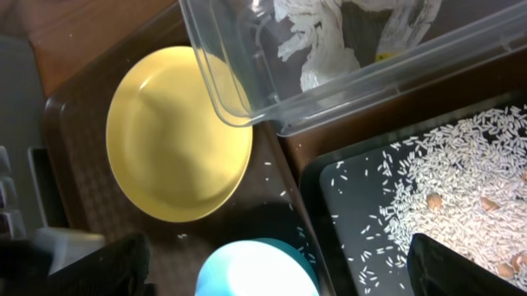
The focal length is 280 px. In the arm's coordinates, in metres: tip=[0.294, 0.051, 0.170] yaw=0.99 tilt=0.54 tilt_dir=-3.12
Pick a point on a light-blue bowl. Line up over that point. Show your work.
Light-blue bowl: pixel (256, 276)
Going straight down, the gripper lands at: (336, 194)
Error right in the image ≈ -0.080 m
Error up in the image ≈ -0.088 m
Image right, in the arm's axes = (cos(yaw), sin(yaw)) = (cos(0.99), sin(0.99)) = (0.549, 0.836)
Image up, in the arm's axes = (-sin(yaw), cos(yaw)) = (-0.836, 0.549)
Move = error right * image right + error up * image up = -0.080 * (0.549, 0.836) + (-0.088) * (-0.836, 0.549) = (0.030, -0.115) m
Goal = tip + move = (0.294, 0.051) + (0.030, -0.115) = (0.324, -0.064) m
Length of the move = sqrt(0.030^2 + (-0.115)^2) = 0.119 m
Lined up already (within 0.02 m)? 0.119 >= 0.02, so no
